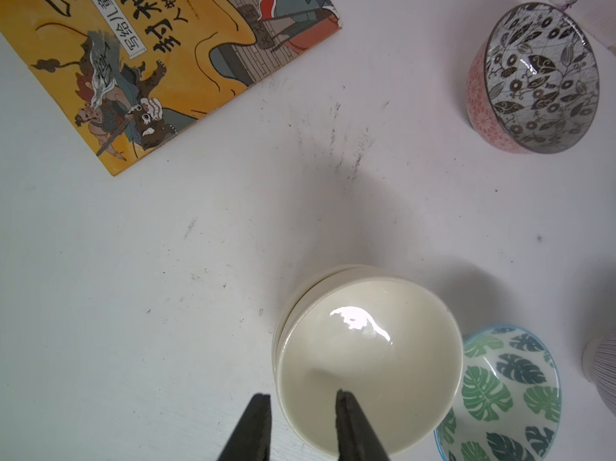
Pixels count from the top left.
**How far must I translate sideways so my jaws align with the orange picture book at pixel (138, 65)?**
left: 0.126 m

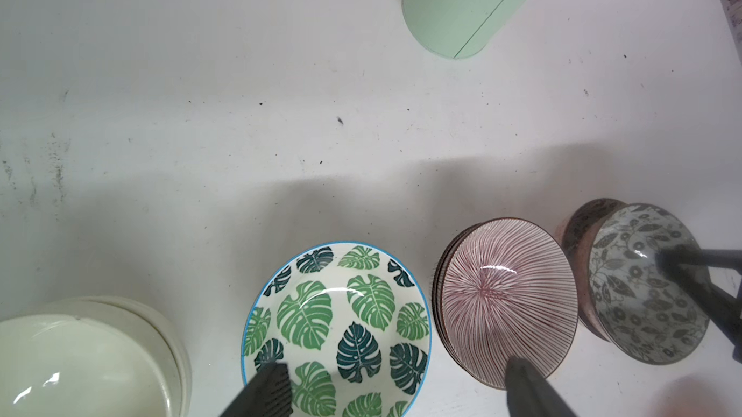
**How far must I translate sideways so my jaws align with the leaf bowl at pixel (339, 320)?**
left: 0.046 m

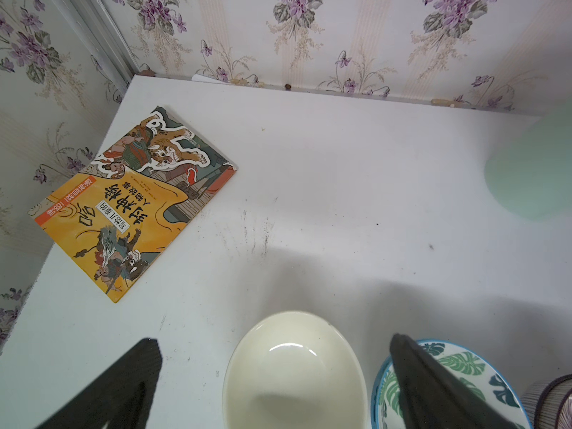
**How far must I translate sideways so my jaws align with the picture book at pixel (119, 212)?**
left: 0.217 m

